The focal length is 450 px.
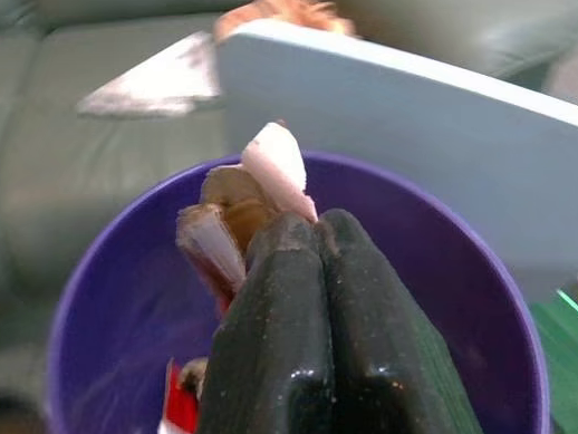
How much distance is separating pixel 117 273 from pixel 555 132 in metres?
0.318

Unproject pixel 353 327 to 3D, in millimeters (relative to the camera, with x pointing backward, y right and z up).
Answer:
(-61, 9, -15)

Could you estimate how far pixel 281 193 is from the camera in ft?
0.350

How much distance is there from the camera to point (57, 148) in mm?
554

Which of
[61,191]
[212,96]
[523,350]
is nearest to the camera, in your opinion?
[523,350]

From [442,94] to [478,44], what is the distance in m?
0.288

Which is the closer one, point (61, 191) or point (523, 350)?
point (523, 350)

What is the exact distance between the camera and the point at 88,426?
0.794 feet

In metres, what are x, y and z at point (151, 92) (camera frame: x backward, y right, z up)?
(-0.649, -0.201, 0.182)

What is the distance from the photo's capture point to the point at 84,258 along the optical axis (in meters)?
0.265

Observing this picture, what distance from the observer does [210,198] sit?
0.414 feet

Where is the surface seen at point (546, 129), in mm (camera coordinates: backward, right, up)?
(-324, 182, 62)

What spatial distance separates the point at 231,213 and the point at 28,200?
482 mm

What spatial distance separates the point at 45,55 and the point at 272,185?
835 millimetres

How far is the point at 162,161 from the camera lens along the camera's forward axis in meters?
0.547

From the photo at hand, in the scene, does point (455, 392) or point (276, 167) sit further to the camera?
point (276, 167)

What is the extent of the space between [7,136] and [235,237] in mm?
580

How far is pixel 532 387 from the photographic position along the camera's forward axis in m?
0.247

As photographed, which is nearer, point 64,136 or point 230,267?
point 230,267

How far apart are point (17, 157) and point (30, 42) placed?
392 millimetres

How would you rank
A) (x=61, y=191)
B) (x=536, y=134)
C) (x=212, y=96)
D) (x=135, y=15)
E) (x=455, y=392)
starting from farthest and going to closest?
(x=135, y=15) > (x=212, y=96) > (x=61, y=191) > (x=536, y=134) > (x=455, y=392)

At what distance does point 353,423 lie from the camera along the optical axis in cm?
5.9

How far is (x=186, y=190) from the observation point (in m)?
0.318
